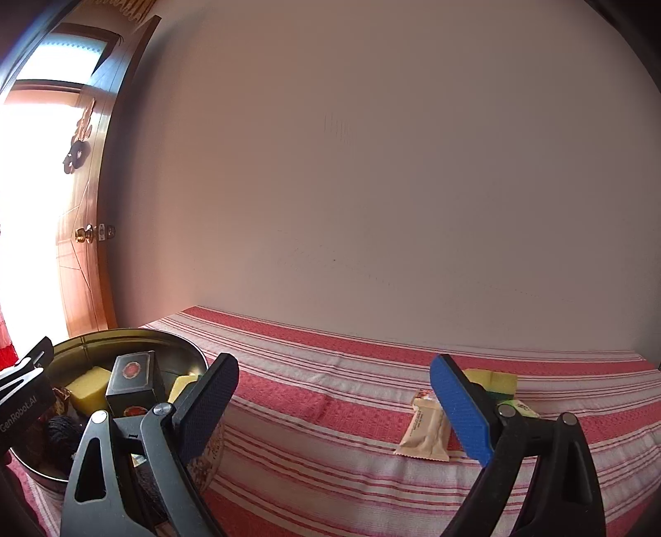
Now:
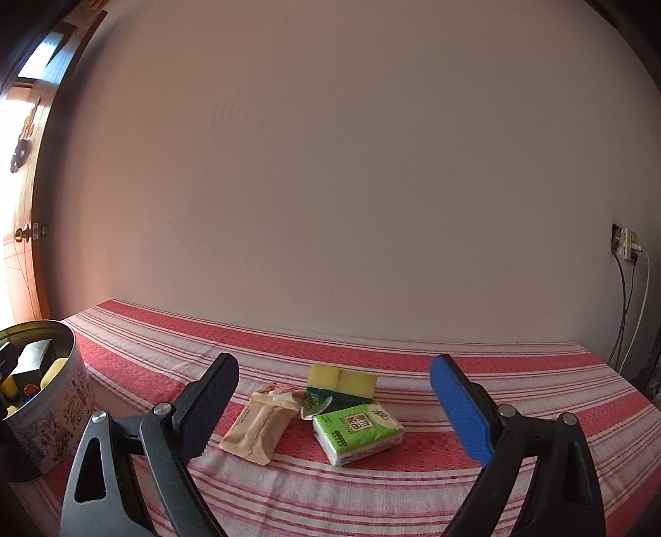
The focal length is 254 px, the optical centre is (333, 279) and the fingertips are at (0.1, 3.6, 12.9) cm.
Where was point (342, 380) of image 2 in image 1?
[493, 381]
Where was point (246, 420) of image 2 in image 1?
[422, 424]
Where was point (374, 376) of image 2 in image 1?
[513, 377]
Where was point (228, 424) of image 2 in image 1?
[396, 431]
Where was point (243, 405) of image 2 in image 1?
[402, 411]
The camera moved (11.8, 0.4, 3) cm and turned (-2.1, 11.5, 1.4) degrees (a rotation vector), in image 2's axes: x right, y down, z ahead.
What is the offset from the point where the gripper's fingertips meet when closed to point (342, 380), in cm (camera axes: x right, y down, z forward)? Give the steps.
Match in image 1: (493, 381)
Lens distortion: too large to triangulate
Estimated depth ≈ 22.0 cm
Right of the camera ≈ 0.8 cm
Down from the camera ≈ 9.3 cm
From the fingertips = (right, down, depth) - fingertips = (0.8, 9.3, 22.0) - (0.1, 3.6, 12.9) = (0.7, 5.7, 9.1) cm
Would the fingertips close on that exact spot? no
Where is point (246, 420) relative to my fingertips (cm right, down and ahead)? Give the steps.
Match in image 1: (422, 424)
Lens distortion: too large to triangulate
Estimated depth ≈ 18.0 cm
Right of the camera ≈ -7.3 cm
Down from the camera ≈ 11.8 cm
From the fingertips = (right, down, depth) - fingertips = (-7.3, 11.8, 18.0) - (0.1, 3.6, 12.9) = (-7.4, 8.2, 5.1) cm
Would the fingertips close on that exact spot? no
